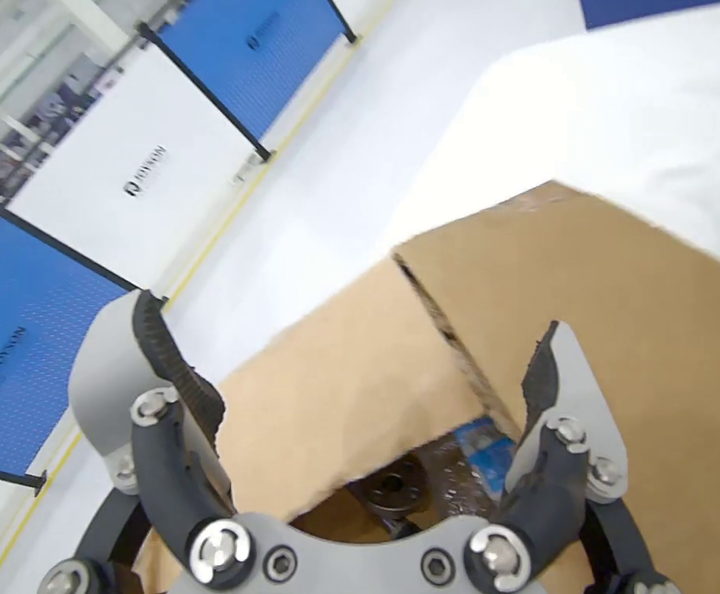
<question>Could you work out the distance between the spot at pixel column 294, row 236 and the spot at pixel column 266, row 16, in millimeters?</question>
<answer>Roughly 2009 mm in a straight line.</answer>
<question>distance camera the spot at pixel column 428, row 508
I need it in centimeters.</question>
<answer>It's 27.5 cm away.</answer>
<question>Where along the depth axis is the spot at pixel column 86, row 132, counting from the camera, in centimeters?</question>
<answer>Maybe 216.6 cm.</answer>
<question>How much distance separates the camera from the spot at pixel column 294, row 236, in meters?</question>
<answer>1.984 m or so.</answer>
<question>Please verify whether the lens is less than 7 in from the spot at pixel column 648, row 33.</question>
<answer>no</answer>
